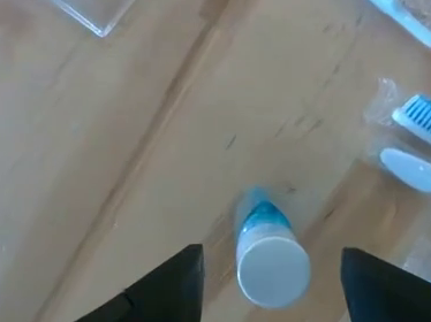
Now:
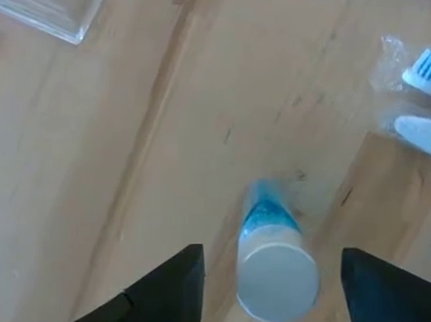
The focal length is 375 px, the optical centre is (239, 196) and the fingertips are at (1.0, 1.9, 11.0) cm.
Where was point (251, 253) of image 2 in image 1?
[253, 245]
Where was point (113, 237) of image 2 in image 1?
[103, 229]
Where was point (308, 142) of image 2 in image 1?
[302, 159]
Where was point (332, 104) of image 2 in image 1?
[329, 128]
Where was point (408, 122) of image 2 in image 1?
[392, 154]
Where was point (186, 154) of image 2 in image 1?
[188, 157]
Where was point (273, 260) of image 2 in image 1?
[273, 252]
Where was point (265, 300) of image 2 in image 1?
[263, 286]
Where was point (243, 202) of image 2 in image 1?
[236, 207]
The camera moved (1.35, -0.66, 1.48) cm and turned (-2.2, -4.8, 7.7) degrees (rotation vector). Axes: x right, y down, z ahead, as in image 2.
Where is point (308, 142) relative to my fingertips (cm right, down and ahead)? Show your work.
Match in image 1: (302, 159)
Lens distortion: small
With the camera's turn undone = (302, 159) rotated by (2.2, 4.8, -7.7) degrees = (328, 133)
Parallax in x = 328 − 308 = 20 px
Pixels from centre = 328 − 239 = 89 px
Depth = (focal length × move right − pixels from centre × move ahead) ÷ parallax = (375 × 1.35 − 89 × 1.48) ÷ 20 = (506.25 − 131.72) ÷ 20 = 374.53 ÷ 20 = 18.7 cm
Right of the camera = (x − centre x) × depth ÷ focal length = (308 − 239) × 18.7 ÷ 375 = 3.4 cm
Down from the camera = (y − centre y) × depth ÷ focal length = (142 − 196) × 18.7 ÷ 375 = -2.7 cm
From the fingertips = (right, down, depth) − fingertips = (3.4, -2.7, 18.7) − (1.0, 1.9, 11.0) = (2.4, -4.6, 7.7) cm
Between the fingers? no
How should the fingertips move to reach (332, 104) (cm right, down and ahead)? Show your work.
Match in image 1: (329, 128)
Lens distortion: small
With the camera's turn undone = (329, 128) rotated by (2.2, 4.8, -7.7) degrees = (352, 97)
Parallax in x = 352 − 332 = 20 px
Pixels from centre = 352 − 239 = 113 px
Depth = (focal length × move right − pixels from centre × move ahead) ÷ parallax = (375 × 1.35 − 113 × 1.48) ÷ 20 = (506.25 − 167.24) ÷ 20 = 339.01 ÷ 20 = 17.0 cm
Right of the camera = (x − centre x) × depth ÷ focal length = (332 − 239) × 17.0 ÷ 375 = 4.2 cm
Down from the camera = (y − centre y) × depth ÷ focal length = (104 − 196) × 17.0 ÷ 375 = -4.2 cm
From the fingertips = (right, down, depth) − fingertips = (4.2, -4.2, 17.0) − (1.0, 1.9, 11.0) = (3.2, -6.1, 6.0) cm
Between the fingers? no
